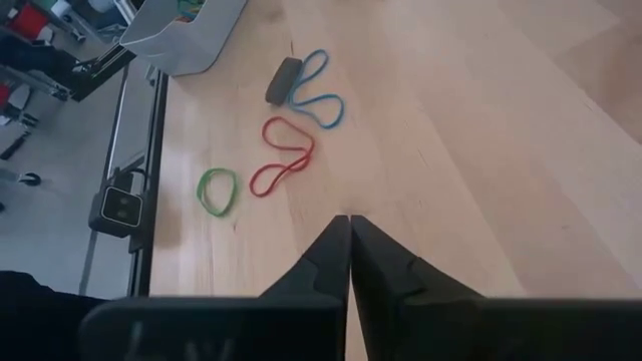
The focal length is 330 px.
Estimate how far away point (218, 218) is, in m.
0.34
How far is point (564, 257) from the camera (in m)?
0.18
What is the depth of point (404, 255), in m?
0.08
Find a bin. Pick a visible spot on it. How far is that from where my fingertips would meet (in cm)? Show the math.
Where the fingertips would meet: at (352, 235), depth ≈ 10.9 cm
Bin: at (179, 45), depth ≈ 44.6 cm
Forward = object depth - fingertip depth = 44.6 - 10.9 = 33.7 cm
Right of the fingertips ≈ -20.6 cm
Down from the fingertips ≈ -20.3 cm
Total distance = sqrt(forward^2 + right^2 + down^2) = sqrt(33.7^2 + (-20.6)^2 + (-20.3)^2) = 44.4 cm
